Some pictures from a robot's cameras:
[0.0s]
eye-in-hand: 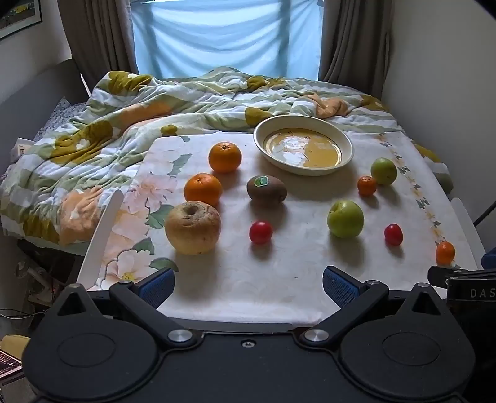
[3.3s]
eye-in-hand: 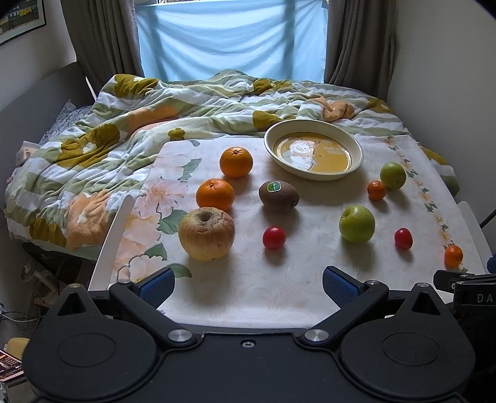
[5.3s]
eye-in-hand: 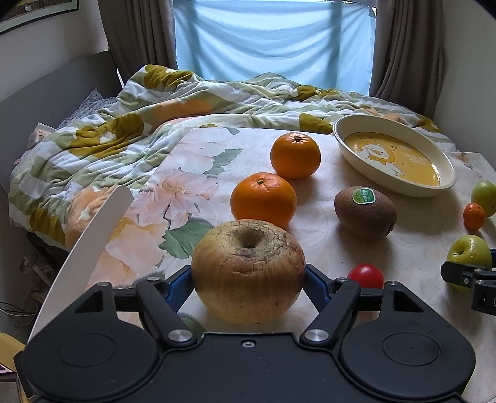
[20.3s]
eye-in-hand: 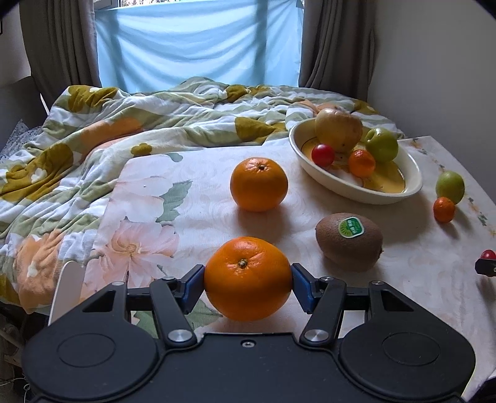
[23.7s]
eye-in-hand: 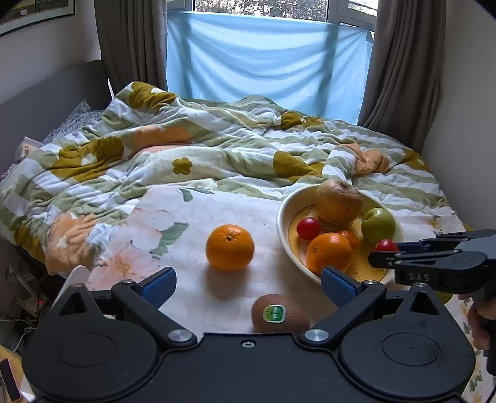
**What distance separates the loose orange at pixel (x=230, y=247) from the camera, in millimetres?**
About 255 millimeters.

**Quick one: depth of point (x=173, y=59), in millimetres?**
About 1225 millimeters.

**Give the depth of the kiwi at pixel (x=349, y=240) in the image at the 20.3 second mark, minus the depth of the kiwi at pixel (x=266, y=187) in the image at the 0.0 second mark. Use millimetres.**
-159 millimeters.

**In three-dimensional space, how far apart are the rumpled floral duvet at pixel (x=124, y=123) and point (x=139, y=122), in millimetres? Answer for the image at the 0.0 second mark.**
About 86 millimeters.

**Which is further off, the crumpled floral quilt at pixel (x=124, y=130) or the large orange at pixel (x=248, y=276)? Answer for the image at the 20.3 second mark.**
The crumpled floral quilt.

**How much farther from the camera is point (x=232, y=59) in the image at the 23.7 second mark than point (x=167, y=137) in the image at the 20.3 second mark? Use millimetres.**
576 millimeters.

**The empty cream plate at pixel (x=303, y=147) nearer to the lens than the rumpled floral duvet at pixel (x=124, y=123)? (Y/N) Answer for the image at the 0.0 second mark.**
Y.

